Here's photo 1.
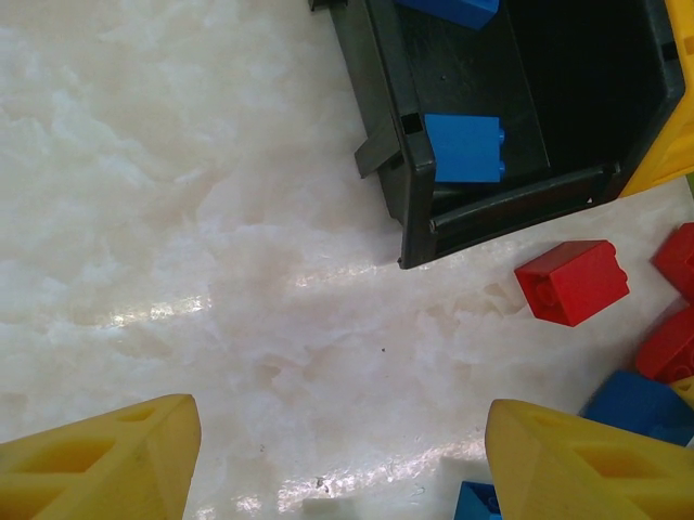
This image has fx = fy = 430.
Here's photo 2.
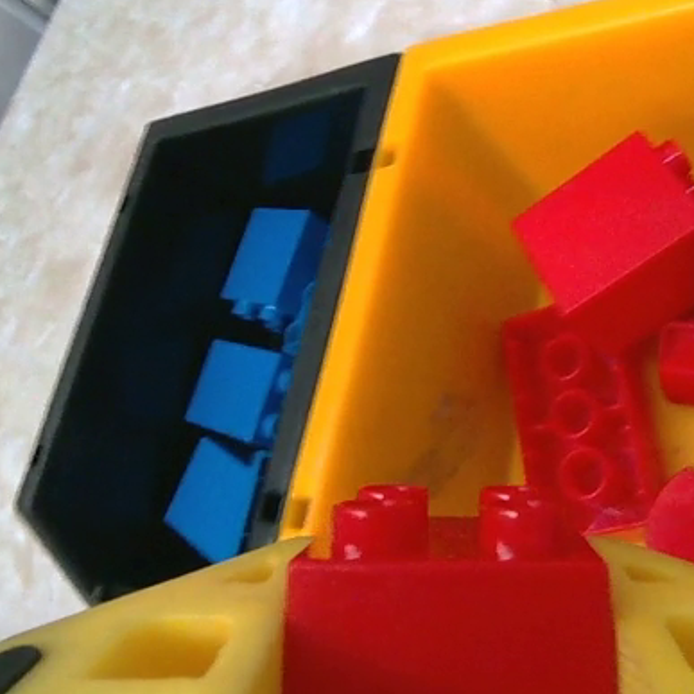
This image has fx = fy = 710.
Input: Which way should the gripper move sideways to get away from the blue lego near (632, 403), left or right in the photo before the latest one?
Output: left
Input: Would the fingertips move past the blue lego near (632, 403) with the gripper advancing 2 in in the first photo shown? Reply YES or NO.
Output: NO.
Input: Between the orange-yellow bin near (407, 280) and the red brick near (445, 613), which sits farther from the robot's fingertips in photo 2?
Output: orange-yellow bin
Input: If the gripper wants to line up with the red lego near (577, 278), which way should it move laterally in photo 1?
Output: right
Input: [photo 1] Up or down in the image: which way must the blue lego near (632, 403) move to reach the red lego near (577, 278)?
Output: up
